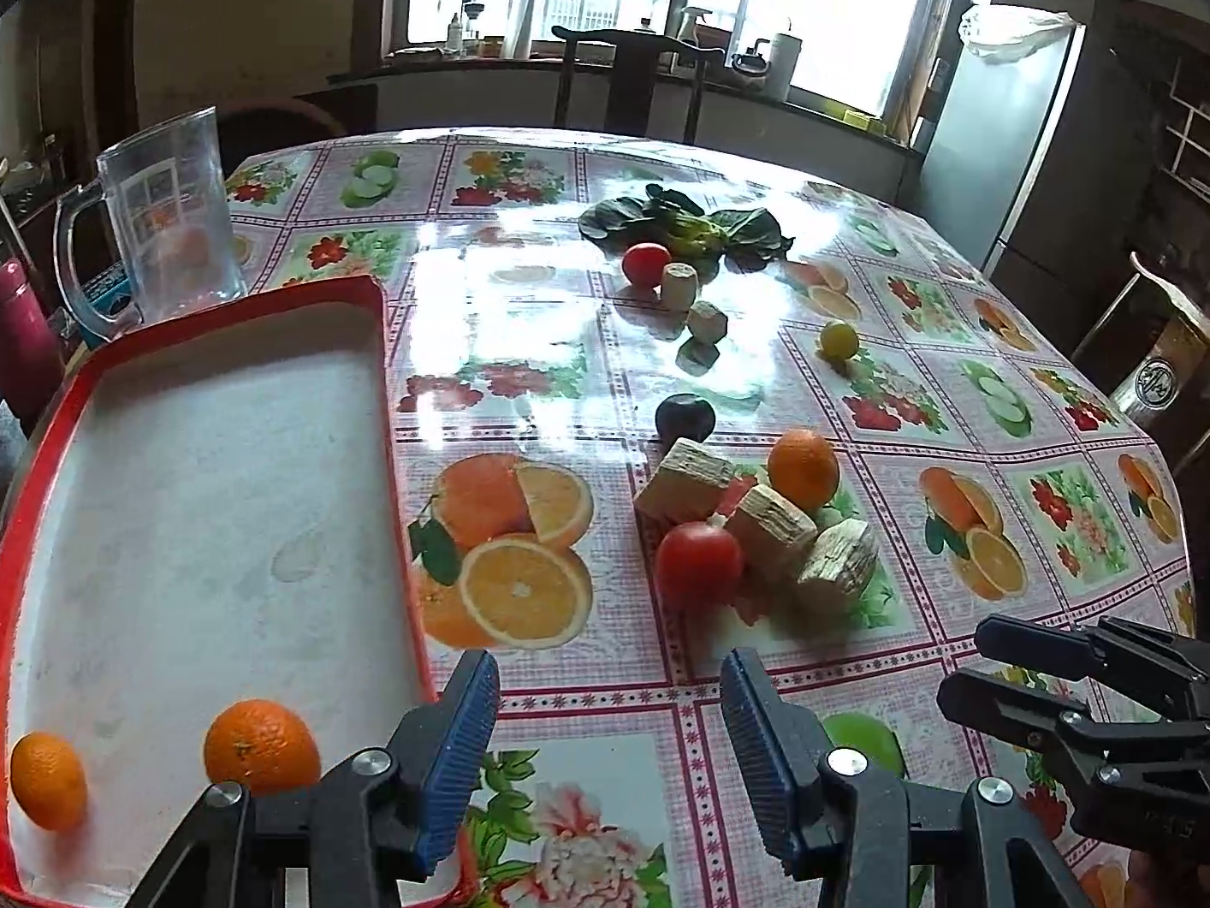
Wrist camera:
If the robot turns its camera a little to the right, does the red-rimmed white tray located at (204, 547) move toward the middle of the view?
No.
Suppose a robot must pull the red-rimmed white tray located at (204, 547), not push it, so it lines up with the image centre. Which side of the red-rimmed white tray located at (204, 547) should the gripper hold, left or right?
Right.
